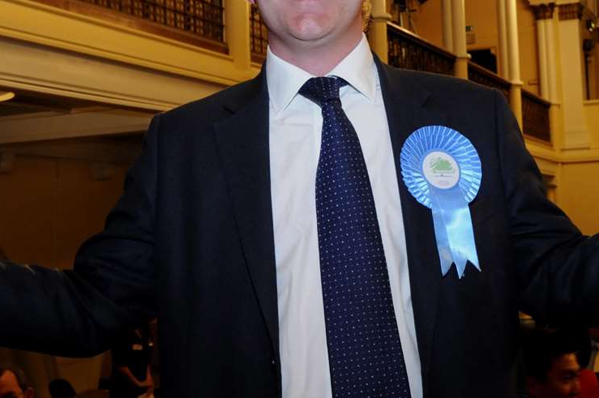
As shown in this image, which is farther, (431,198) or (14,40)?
(14,40)

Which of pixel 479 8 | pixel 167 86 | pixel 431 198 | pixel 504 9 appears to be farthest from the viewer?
pixel 479 8

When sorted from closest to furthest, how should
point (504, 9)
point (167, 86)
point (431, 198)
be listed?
point (431, 198), point (167, 86), point (504, 9)

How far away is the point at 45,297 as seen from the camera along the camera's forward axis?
5.44 feet

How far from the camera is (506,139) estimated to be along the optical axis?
182 cm

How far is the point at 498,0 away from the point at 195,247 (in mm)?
18847

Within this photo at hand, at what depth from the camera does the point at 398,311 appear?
1712mm

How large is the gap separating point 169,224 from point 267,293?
225 millimetres

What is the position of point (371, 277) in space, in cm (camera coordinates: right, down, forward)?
(11, 12, 168)

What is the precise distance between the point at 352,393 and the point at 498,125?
0.54 metres

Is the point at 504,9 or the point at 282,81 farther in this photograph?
the point at 504,9

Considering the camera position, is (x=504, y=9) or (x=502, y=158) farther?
(x=504, y=9)

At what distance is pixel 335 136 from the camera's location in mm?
1777

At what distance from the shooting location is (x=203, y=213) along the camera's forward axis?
1760 millimetres

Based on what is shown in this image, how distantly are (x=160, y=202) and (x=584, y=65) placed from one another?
950 inches

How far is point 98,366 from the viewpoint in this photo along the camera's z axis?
14060 mm

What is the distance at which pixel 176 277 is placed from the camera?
1745 mm

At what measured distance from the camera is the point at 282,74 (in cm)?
185

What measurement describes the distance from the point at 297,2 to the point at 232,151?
284 mm

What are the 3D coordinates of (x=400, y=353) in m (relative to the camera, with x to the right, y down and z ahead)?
(0.16, 0.24, 1.67)

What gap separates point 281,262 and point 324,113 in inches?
10.6

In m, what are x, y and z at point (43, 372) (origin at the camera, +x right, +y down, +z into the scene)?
(-3.18, 2.15, 13.15)

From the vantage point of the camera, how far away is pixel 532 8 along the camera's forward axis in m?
22.4
